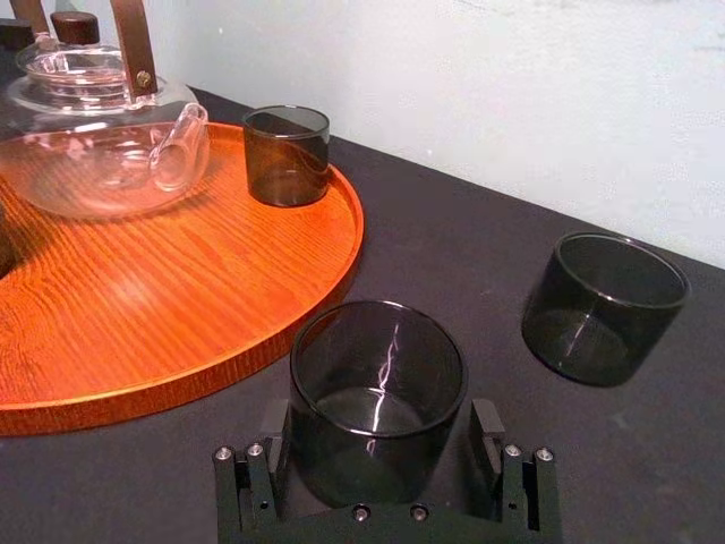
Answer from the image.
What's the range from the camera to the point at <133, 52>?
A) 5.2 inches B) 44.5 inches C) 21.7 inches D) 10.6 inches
D) 10.6 inches
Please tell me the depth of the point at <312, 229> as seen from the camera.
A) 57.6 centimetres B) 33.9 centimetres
B) 33.9 centimetres
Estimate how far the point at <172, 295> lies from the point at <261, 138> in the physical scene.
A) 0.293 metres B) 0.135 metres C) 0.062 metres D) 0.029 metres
B) 0.135 metres
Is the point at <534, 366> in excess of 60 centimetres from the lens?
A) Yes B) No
B) No
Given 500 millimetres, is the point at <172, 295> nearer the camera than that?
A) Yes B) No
A) Yes
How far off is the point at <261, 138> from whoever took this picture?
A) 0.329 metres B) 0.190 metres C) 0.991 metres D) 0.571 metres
A) 0.329 metres
